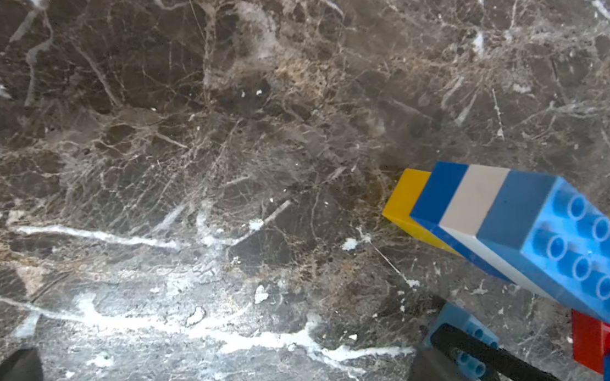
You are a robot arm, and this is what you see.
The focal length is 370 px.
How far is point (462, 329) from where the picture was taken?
Around 27.1 centimetres.
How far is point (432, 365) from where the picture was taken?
Around 9.8 centimetres.
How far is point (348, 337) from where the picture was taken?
Around 25.3 centimetres.
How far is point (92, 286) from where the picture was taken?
Around 17.5 centimetres.
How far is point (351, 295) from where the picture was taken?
Around 24.9 centimetres.
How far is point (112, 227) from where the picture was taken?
Around 17.5 centimetres.
